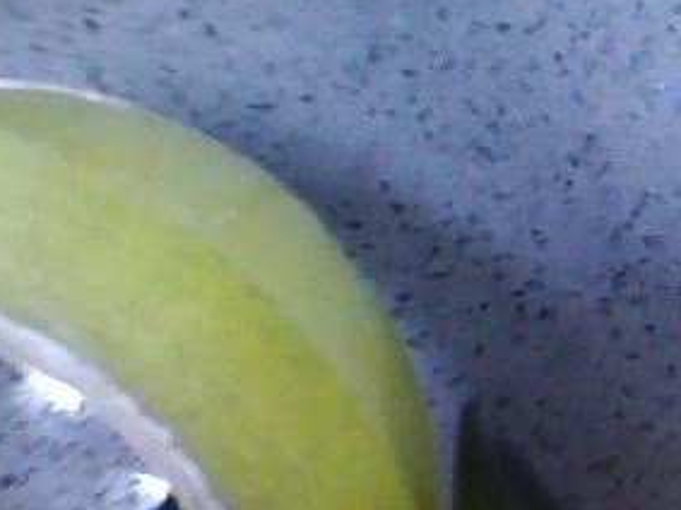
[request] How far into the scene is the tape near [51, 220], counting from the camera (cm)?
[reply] 9.5 cm.
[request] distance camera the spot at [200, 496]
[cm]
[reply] 9.7 cm.
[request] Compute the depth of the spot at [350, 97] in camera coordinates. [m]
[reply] 0.218 m.
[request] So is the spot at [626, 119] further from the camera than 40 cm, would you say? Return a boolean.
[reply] False
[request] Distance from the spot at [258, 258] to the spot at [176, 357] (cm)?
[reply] 1.6 cm.
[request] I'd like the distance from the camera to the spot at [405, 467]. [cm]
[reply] 10.2 cm.
